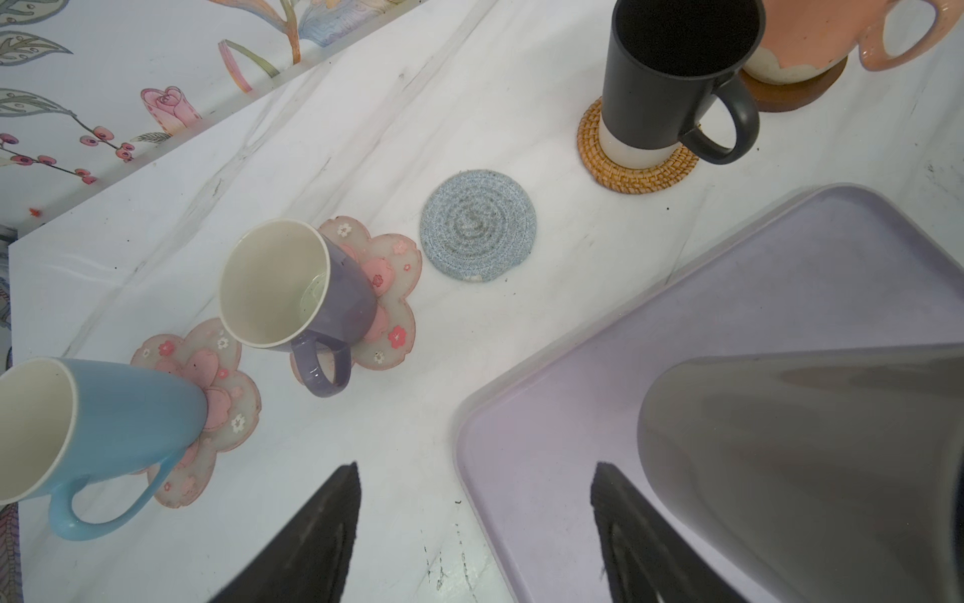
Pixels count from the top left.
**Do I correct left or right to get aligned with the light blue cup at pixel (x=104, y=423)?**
left

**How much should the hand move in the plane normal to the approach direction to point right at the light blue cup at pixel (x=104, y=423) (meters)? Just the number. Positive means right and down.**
(-0.248, 0.086)

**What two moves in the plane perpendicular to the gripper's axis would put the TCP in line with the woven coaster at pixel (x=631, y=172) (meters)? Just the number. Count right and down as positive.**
(0.138, -0.042)

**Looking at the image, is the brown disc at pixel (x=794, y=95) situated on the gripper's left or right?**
right

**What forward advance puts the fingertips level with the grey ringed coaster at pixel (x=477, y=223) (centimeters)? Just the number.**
24.4

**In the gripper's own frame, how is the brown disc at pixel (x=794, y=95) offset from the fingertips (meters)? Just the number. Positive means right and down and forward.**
(0.273, -0.099, 0.270)

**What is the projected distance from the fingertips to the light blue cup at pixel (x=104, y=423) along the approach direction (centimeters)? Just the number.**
10.2

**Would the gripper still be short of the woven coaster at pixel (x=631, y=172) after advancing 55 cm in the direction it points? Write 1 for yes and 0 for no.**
0

